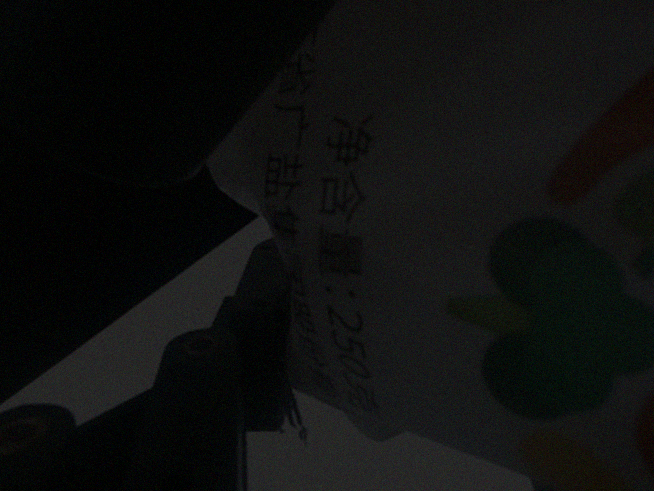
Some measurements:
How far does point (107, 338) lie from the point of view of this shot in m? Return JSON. {"estimate_m": 0.375}
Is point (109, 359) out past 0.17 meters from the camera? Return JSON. {"estimate": true}
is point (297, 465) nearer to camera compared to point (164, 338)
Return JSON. {"estimate": true}
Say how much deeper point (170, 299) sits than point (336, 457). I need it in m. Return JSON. {"estimate_m": 0.186}
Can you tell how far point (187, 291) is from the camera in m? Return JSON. {"estimate_m": 0.418}
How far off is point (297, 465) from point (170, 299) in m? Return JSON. {"estimate_m": 0.235}
